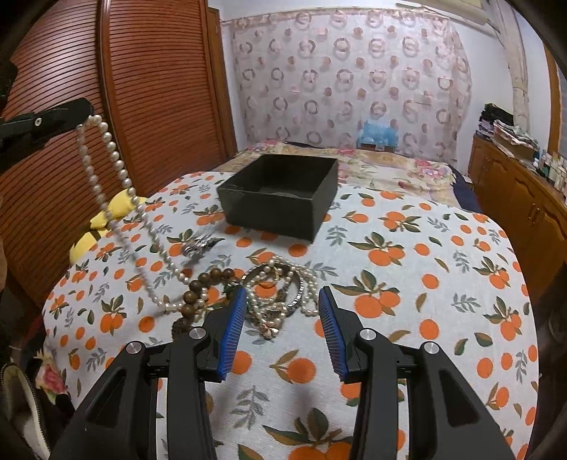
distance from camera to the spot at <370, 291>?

roughly 19.0 centimeters

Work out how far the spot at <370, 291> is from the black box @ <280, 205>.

roughly 13.0 centimeters

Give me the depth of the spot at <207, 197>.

roughly 37.2 centimeters

